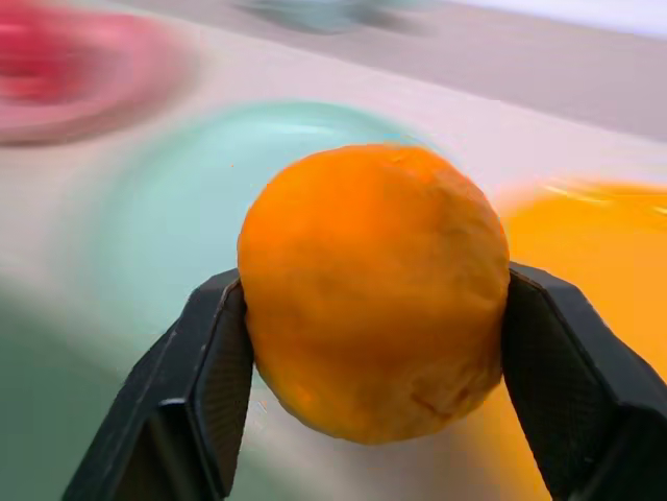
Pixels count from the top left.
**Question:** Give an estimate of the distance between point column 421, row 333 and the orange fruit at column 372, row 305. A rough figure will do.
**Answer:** 1 cm

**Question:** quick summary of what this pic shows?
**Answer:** A dark two-fingered gripper holds a round orange object above a pale table with blurry colored plates on it.

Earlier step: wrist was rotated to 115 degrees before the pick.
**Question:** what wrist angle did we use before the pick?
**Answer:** The wrist was rotated to 115 degrees.

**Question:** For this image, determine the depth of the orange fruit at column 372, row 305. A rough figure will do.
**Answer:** 7 cm

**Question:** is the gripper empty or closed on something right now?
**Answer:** It's closed on something.

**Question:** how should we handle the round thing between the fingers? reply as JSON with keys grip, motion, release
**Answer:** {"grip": "gentle but firm, from both sides", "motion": "slow and steady so it doesn't slip", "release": "lower it until it's supported, then open so it doesn't roll"}

